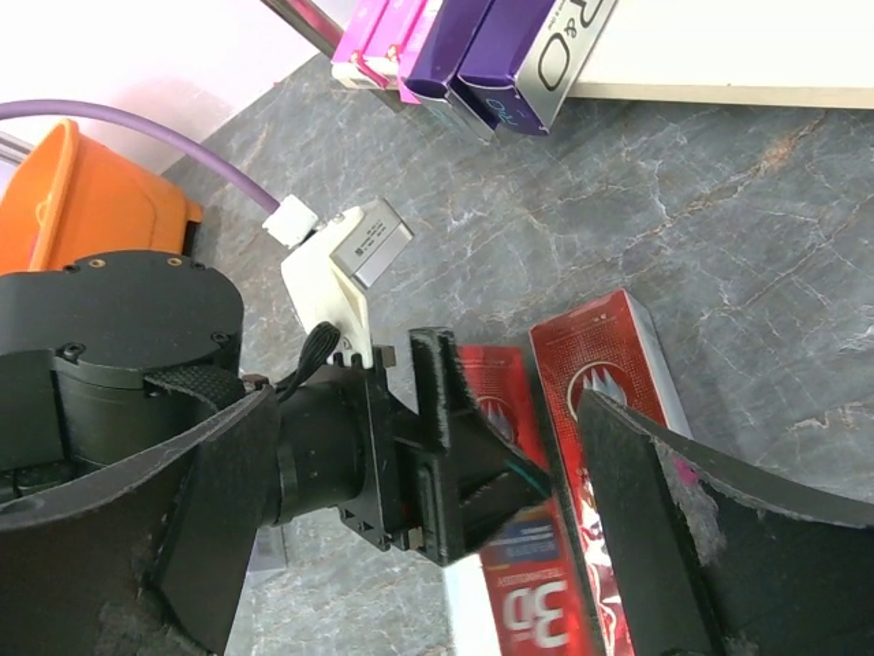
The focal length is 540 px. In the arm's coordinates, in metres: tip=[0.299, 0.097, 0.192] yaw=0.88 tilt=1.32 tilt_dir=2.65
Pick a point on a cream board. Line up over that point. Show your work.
Cream board: pixel (802, 53)
Where the gripper would land: (641, 468)
Offset right in the picture ≈ 0.114 m
Offset up in the picture ≈ 0.153 m
Picture right, in the arm's axes = (cos(yaw), sin(yaw)) = (cos(0.88), sin(0.88)) = (0.637, 0.771)
Picture up, in the arm's axes = (-sin(yaw), cos(yaw)) = (-0.771, 0.637)
Move = offset right * picture right + offset up * picture up = 0.114 * (0.637, 0.771) + 0.153 * (-0.771, 0.637) = (-0.045, 0.185) m
New position = tip + move = (0.299, 0.097) + (-0.045, 0.185) = (0.254, 0.282) m
Distance to move = sqrt((-0.045)^2 + 0.185^2) = 0.190 m
Lined up before the move (within 0.02 m)? 0.190 >= 0.02, so no
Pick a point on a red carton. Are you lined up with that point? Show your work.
Red carton: pixel (598, 347)
Where the gripper would land: (641, 468)
Offset right in the picture ≈ 0.002 m
Offset up in the picture ≈ 0.055 m
Picture right, in the arm's axes = (cos(yaw), sin(yaw)) = (cos(0.88), sin(0.88)) = (0.637, 0.771)
Picture up, in the arm's axes = (-sin(yaw), cos(yaw)) = (-0.771, 0.637)
Move = offset right * picture right + offset up * picture up = 0.002 * (0.637, 0.771) + 0.055 * (-0.771, 0.637) = (-0.041, 0.037) m
New position = tip + move = (0.299, 0.097) + (-0.041, 0.037) = (0.258, 0.134) m
Distance to move = sqrt((-0.041)^2 + 0.037^2) = 0.055 m
Lined up (within 0.02 m)? 0.055 >= 0.02, so no
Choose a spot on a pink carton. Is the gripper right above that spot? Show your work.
Pink carton: pixel (350, 69)
Where the gripper would land: (641, 468)
Offset right in the picture ≈ -0.133 m
Offset up in the picture ≈ 0.287 m
Picture right, in the arm's axes = (cos(yaw), sin(yaw)) = (cos(0.88), sin(0.88)) = (0.637, 0.771)
Picture up, in the arm's axes = (-sin(yaw), cos(yaw)) = (-0.771, 0.637)
Move = offset right * picture right + offset up * picture up = -0.133 * (0.637, 0.771) + 0.287 * (-0.771, 0.637) = (-0.306, 0.080) m
New position = tip + move = (0.299, 0.097) + (-0.306, 0.080) = (-0.007, 0.177) m
Distance to move = sqrt((-0.306)^2 + 0.080^2) = 0.316 m
Lined up (within 0.02 m)? 0.316 >= 0.02, so no
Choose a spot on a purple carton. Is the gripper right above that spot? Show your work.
Purple carton: pixel (529, 51)
Where the gripper would land: (641, 468)
Offset right in the picture ≈ 0.013 m (as if seen from straight overhead; perspective puts the point's pixel left of the landing spot)
Offset up in the picture ≈ 0.183 m
Picture right, in the arm's axes = (cos(yaw), sin(yaw)) = (cos(0.88), sin(0.88)) = (0.637, 0.771)
Picture up, in the arm's axes = (-sin(yaw), cos(yaw)) = (-0.771, 0.637)
Move = offset right * picture right + offset up * picture up = 0.013 * (0.637, 0.771) + 0.183 * (-0.771, 0.637) = (-0.133, 0.127) m
New position = tip + move = (0.299, 0.097) + (-0.133, 0.127) = (0.166, 0.224) m
Distance to move = sqrt((-0.133)^2 + 0.127^2) = 0.184 m
Lined up (within 0.02 m)? 0.184 >= 0.02, so no
